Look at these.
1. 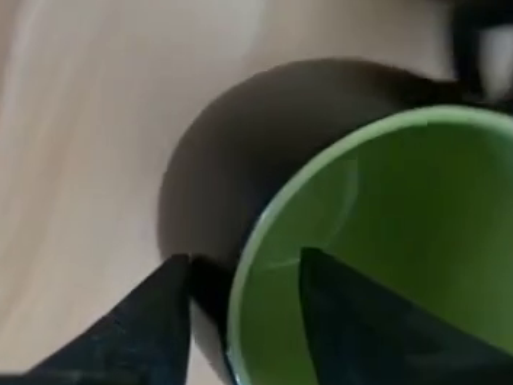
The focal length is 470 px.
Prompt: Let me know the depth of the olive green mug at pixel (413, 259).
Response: 14.1 cm

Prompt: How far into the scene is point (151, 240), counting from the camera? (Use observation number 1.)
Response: 19.7 cm

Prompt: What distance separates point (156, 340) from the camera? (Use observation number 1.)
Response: 6.4 cm

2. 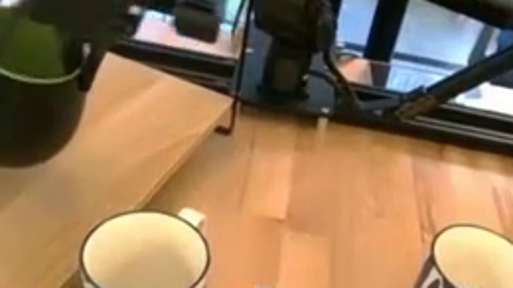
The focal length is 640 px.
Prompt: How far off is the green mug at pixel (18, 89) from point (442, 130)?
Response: 54.0 cm

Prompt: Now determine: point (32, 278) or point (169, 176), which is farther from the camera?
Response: point (169, 176)

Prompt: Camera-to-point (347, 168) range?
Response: 74.3 cm

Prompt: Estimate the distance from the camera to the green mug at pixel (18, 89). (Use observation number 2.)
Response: 45.1 cm

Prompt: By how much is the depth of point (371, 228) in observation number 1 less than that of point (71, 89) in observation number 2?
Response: 33.2 cm

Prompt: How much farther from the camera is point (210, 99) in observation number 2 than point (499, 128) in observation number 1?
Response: 63.7 cm

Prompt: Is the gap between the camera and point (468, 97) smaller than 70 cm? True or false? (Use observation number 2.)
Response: false

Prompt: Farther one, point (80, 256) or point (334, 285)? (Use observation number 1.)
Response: point (80, 256)

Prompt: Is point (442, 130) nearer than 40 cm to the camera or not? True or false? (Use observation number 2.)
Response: false

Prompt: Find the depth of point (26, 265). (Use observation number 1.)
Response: 18.8 cm

